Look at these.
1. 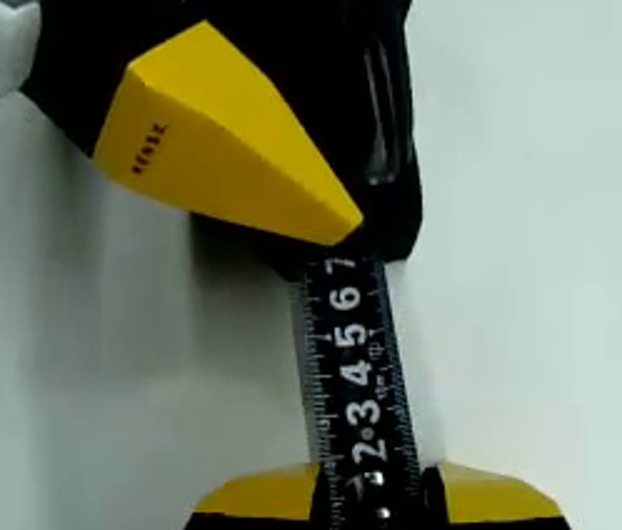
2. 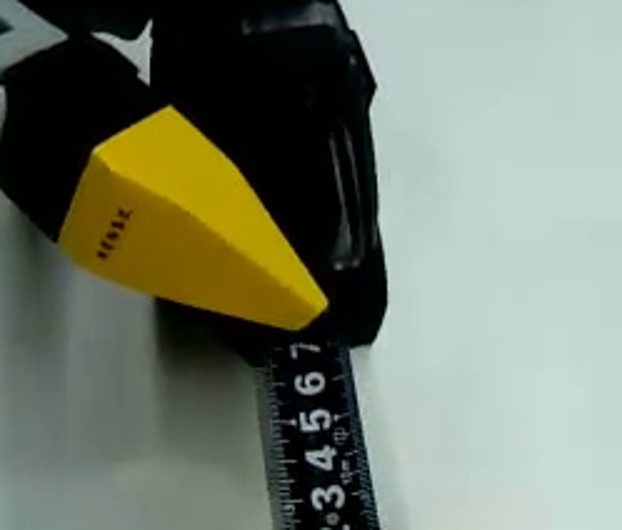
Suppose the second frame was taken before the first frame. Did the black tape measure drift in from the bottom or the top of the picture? The bottom
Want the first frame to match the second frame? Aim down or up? Up
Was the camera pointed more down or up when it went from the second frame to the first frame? Down
